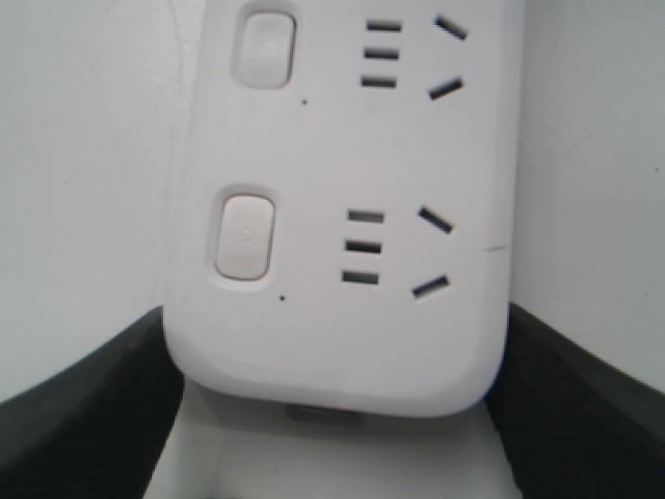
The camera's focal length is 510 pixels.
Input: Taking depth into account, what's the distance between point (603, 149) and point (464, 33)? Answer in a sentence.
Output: distance from point (603, 149) to point (464, 33) is roughly 5.7 centimeters
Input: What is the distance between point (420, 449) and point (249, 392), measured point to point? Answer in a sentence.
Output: The distance from point (420, 449) to point (249, 392) is 5.4 centimeters.
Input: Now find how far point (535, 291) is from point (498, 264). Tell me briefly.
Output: Straight-line distance, point (498, 264) to point (535, 291): 4.2 centimeters.
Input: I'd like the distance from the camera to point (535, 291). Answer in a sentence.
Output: In this image, the depth of point (535, 291) is roughly 13.1 centimeters.
